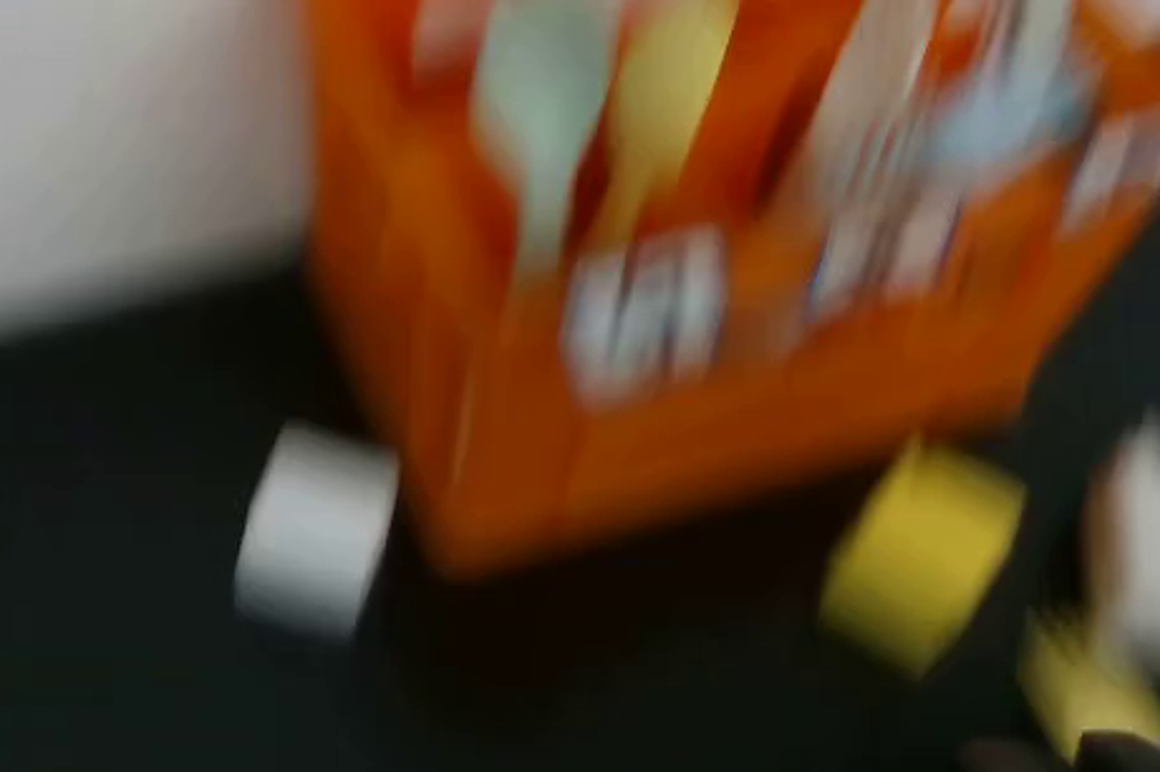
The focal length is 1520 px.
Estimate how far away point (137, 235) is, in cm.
52.3
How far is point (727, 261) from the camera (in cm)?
39.3
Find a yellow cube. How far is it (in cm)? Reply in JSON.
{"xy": [916, 568], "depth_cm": 45.7}
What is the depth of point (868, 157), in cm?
42.5
